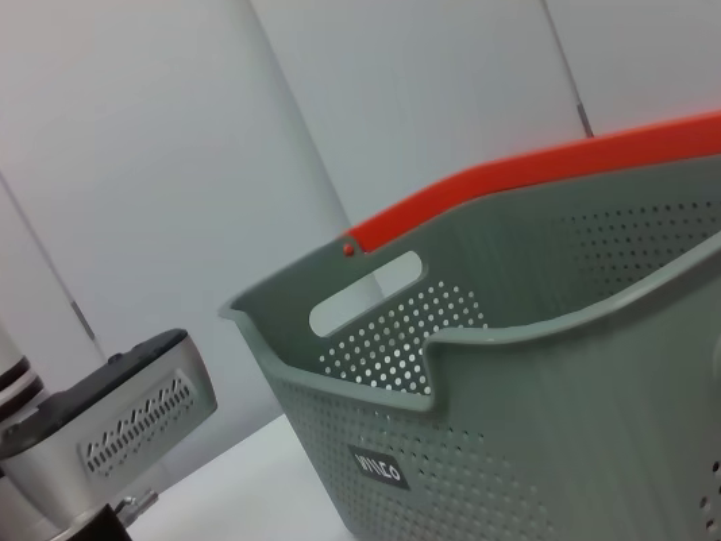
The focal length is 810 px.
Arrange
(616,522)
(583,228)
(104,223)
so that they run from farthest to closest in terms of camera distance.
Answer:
(104,223) > (583,228) > (616,522)

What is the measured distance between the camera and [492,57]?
610 millimetres

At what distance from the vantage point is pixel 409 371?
64.1 cm

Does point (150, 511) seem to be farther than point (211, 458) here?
No

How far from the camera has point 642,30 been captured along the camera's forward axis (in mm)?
497

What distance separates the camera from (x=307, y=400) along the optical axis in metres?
0.477

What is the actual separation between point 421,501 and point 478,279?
0.274 meters

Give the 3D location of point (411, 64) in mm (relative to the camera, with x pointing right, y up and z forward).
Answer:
(42, 173, 691)

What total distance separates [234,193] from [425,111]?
0.275 meters

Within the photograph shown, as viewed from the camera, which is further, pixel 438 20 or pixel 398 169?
pixel 398 169

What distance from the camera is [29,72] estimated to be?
799mm

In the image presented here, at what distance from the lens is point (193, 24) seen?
2.825 ft

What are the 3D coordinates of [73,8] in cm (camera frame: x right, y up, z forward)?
(-27.8, 25.4, 81.0)

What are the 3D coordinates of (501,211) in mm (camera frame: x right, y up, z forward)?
(112, 47, 651)

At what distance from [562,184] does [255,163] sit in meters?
0.405

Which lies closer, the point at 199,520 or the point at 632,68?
the point at 632,68

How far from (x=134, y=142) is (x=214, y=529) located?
0.398 meters

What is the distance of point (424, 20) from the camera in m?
0.652

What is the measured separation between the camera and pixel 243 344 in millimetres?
904

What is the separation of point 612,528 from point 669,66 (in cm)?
29.3

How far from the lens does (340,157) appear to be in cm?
85.8

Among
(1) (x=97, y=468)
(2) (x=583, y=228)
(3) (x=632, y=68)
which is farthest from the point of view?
(2) (x=583, y=228)

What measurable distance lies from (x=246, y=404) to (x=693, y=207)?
55.2 centimetres
